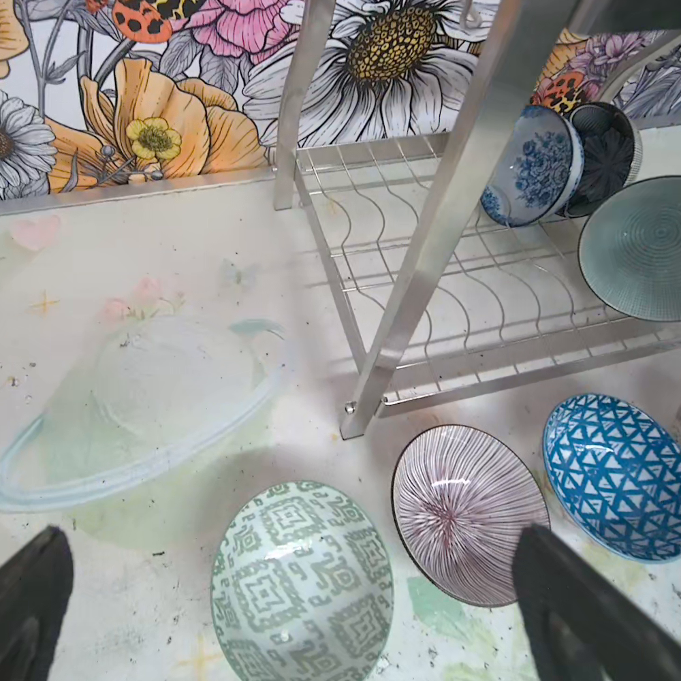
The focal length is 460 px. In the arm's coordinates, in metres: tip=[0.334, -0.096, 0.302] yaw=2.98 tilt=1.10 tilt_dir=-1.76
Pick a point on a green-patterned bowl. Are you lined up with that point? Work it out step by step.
Green-patterned bowl: at (301, 564)
Spot straight below the gripper: (269, 626)
Offset right in the picture: about 0.022 m
Offset up in the picture: about 0.036 m
Picture right, in the arm's axes = (cos(yaw), sin(yaw)) = (cos(2.98), sin(2.98)) = (-0.987, 0.161)
Picture up, in the arm's axes = (-sin(yaw), cos(yaw)) = (-0.161, -0.987)
Move = offset right * picture right + offset up * picture up = 0.022 * (-0.987, 0.161) + 0.036 * (-0.161, -0.987) = (-0.028, -0.032) m
Target = tip + move = (0.334, -0.096) + (-0.028, -0.032) = (0.306, -0.128) m
Distance to move = sqrt((-0.028)^2 + (-0.032)^2) = 0.043 m
Lined up (within 0.02 m)? 0.043 >= 0.02, so no
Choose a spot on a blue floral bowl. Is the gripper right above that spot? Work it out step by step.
Blue floral bowl: at (623, 482)
Spot straight below the gripper: (269, 626)
Offset right in the picture: about 0.291 m
Offset up in the picture: about 0.089 m
Picture right, in the arm's axes = (cos(yaw), sin(yaw)) = (cos(2.98), sin(2.98)) = (-0.987, 0.161)
Picture up, in the arm's axes = (-sin(yaw), cos(yaw)) = (-0.161, -0.987)
Move = offset right * picture right + offset up * picture up = 0.291 * (-0.987, 0.161) + 0.089 * (-0.161, -0.987) = (-0.302, -0.041) m
Target = tip + move = (0.334, -0.096) + (-0.302, -0.041) = (0.032, -0.137) m
Distance to move = sqrt((-0.302)^2 + (-0.041)^2) = 0.305 m
Lined up (within 0.02 m)? 0.305 >= 0.02, so no
